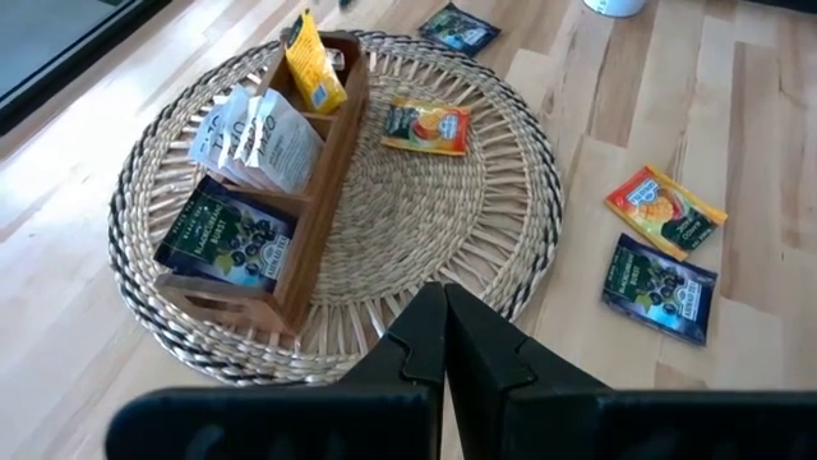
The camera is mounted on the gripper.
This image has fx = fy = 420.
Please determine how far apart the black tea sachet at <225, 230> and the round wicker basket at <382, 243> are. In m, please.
0.115 m

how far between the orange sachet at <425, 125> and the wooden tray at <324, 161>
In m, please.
0.115 m

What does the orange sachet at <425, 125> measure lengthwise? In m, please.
0.078 m

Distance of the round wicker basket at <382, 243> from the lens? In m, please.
0.328 m

